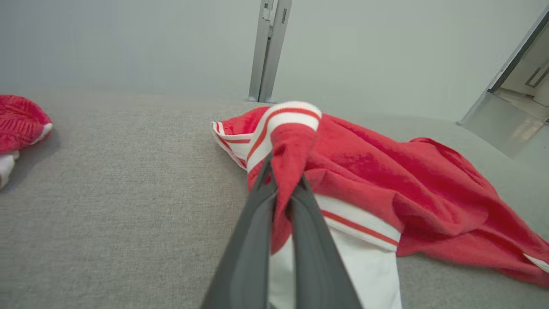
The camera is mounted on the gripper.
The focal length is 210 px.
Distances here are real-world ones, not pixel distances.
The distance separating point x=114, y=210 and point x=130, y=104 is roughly 0.186 m.
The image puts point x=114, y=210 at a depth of 0.161 m.
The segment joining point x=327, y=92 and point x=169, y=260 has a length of 0.704 m.
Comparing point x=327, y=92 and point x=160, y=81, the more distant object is point x=327, y=92.
